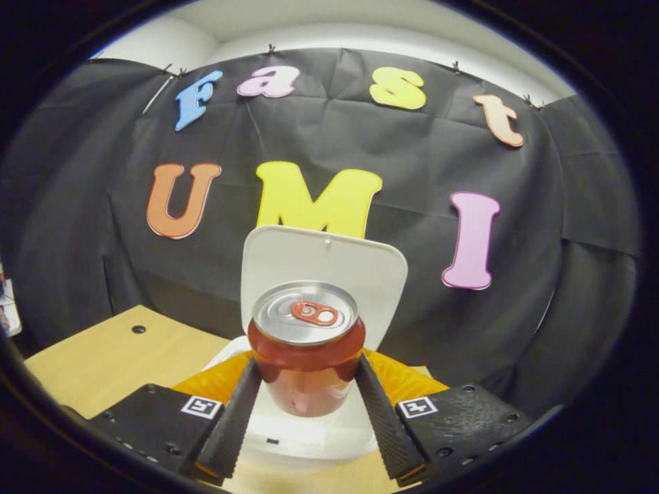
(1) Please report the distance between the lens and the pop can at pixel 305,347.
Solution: Approx. 0.088 m.
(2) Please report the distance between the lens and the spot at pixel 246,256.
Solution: Approx. 0.243 m.
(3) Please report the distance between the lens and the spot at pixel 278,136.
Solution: Approx. 0.584 m.
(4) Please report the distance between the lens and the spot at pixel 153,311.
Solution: Approx. 0.641 m.
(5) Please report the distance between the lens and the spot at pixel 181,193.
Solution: Approx. 0.607 m.
